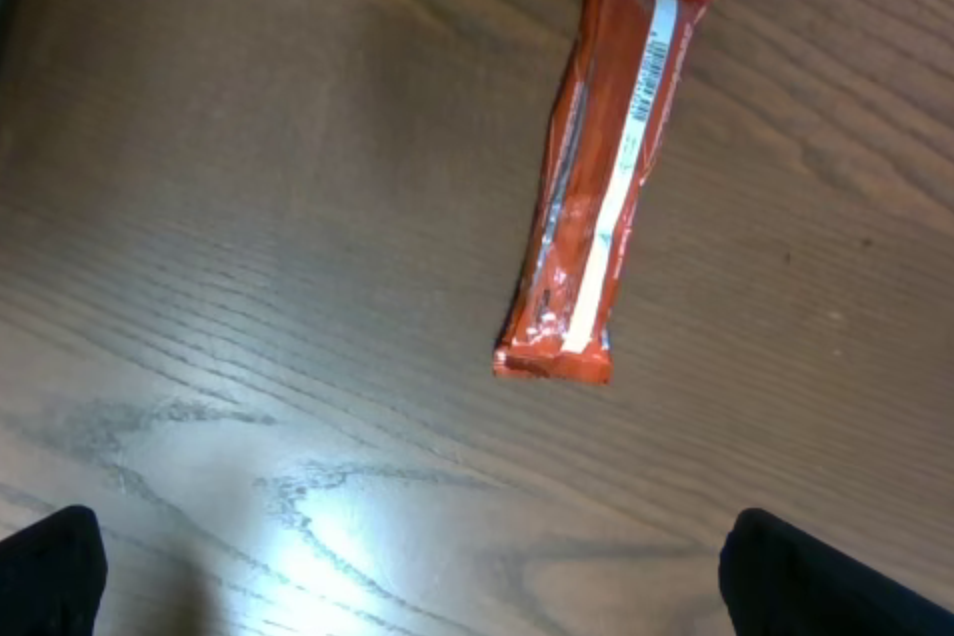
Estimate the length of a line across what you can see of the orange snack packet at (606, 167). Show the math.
Physical size ≈ 4.0 cm
Opposite edges: (546, 151), (644, 178)
Apparent size = √((644 - 546)² + (178 - 151)²) = 102 px
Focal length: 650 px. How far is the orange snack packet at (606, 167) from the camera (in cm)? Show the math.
Depth = focal length · physical size / apparent size = 650 · 4.0 / 102 = 25.5 cm
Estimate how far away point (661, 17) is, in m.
0.252
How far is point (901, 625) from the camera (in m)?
0.062
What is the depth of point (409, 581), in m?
0.311
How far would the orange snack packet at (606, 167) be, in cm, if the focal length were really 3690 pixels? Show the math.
Depth = focal length · physical size / apparent size = 3690 · 4.0 / 102 = 144.7 cm
